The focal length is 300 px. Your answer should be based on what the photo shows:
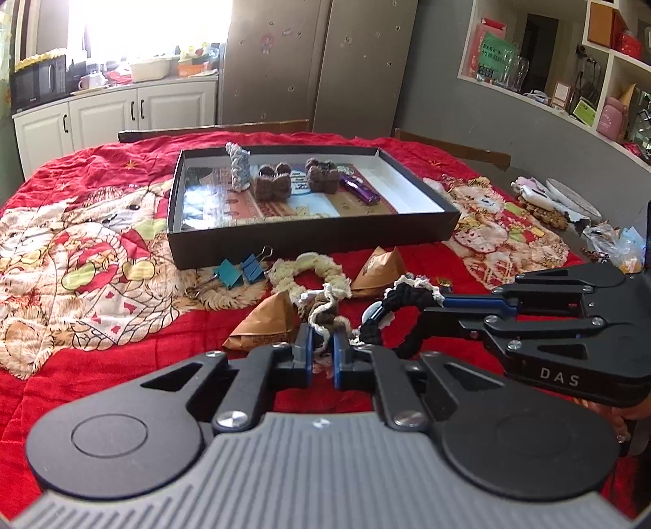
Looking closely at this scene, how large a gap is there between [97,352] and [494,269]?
40.5 centimetres

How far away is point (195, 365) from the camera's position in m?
0.09

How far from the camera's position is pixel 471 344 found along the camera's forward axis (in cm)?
22.9

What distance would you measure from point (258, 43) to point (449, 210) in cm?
119.6

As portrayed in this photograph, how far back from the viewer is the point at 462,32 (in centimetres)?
100.4

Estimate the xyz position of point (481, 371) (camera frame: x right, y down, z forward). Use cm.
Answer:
(4.9, 3.5, 8.0)

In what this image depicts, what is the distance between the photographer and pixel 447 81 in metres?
1.18

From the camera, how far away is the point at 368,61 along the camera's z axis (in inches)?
49.21

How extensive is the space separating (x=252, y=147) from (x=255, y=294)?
10.31 inches

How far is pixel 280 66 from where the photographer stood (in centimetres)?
115.1

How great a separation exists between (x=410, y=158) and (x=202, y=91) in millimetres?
1351

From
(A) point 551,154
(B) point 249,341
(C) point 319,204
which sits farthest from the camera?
(A) point 551,154

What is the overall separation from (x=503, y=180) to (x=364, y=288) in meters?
0.67

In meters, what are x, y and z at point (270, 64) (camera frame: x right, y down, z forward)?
(-0.230, -0.857, 1.130)

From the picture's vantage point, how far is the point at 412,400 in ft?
0.22

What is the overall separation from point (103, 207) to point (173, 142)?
24.2 cm

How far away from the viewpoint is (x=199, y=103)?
1416 millimetres

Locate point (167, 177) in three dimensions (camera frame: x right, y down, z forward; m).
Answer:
(-0.224, -0.118, 0.386)

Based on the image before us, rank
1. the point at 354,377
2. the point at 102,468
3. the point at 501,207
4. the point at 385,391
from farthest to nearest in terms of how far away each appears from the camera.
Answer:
the point at 501,207
the point at 354,377
the point at 385,391
the point at 102,468

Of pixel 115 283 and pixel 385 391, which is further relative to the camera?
pixel 115 283

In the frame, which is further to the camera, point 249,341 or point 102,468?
point 249,341

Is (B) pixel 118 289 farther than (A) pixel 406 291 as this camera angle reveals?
Yes

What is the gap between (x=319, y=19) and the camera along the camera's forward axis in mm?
1048
